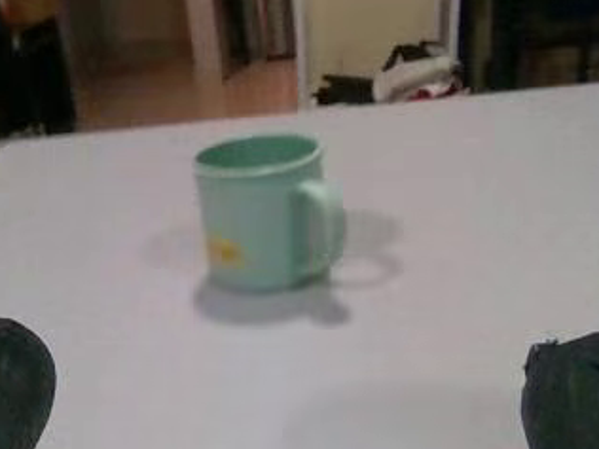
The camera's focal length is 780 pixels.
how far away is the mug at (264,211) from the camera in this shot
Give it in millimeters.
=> Roughly 426 millimeters from the viewpoint.
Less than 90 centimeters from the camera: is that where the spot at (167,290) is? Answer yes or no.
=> yes
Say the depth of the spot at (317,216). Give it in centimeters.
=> I'd say 44.2 centimeters.
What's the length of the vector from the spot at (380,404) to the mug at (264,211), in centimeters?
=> Roughly 12.5 centimeters.
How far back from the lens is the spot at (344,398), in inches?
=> That's 14.5 inches.
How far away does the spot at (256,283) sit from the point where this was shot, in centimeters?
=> Depth: 45.4 centimeters.
